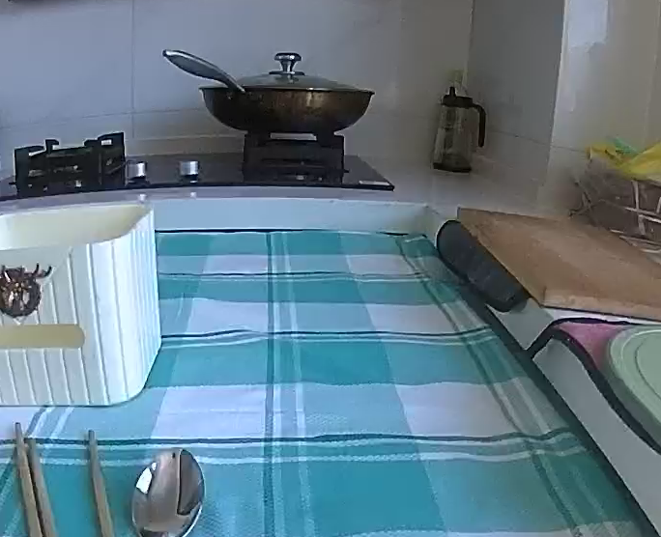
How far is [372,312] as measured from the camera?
0.60 m

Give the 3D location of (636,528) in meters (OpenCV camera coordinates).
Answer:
(0.186, 0.143, 0.295)

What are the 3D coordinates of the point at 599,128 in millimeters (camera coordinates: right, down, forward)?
(457, -268, 946)

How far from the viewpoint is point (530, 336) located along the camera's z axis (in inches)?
19.35

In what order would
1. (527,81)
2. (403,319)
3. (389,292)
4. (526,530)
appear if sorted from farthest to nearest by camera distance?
(527,81)
(389,292)
(403,319)
(526,530)

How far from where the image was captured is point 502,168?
1153mm

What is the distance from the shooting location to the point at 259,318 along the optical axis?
1.876 ft

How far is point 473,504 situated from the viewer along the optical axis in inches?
12.58

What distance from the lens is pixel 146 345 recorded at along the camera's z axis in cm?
44.7

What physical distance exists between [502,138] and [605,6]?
36.9 centimetres

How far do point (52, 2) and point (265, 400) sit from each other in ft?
4.17

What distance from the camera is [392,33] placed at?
134.5 cm

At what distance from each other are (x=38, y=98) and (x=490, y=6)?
105.2cm

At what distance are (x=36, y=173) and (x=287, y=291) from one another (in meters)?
0.66

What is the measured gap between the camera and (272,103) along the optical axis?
98.9cm

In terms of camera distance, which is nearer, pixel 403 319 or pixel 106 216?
pixel 106 216

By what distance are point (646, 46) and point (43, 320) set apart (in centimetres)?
102.0

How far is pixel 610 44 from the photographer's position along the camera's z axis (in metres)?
0.90

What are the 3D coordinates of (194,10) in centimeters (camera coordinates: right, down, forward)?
(-30.2, -62.8, 128.6)

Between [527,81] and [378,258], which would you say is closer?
[378,258]

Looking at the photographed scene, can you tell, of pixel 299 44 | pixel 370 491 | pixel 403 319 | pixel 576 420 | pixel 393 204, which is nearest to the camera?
pixel 370 491

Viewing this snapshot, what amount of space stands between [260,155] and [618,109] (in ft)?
2.10

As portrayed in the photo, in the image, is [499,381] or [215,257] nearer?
[499,381]
